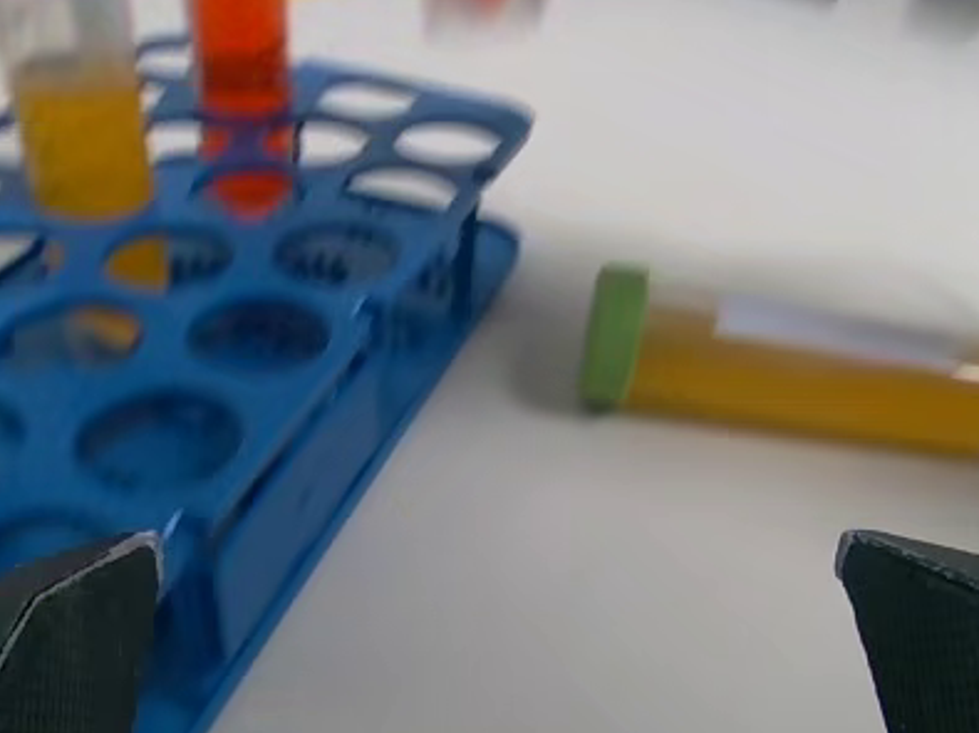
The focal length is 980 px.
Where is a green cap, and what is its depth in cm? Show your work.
Pixel: (618, 315)
Endpoints: (600, 409), (627, 266)
Size in pixels = sqrt((627 - 600)^2 + (409 - 266)^2) = 146 px
Real size: about 3.6 cm
Distance from the camera = focal length * real size / size in pixels = 980 * 3.6 / 146 = 24.2 cm
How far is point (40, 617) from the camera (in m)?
0.073
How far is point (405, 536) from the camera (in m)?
0.219
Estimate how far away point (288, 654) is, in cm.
19.3
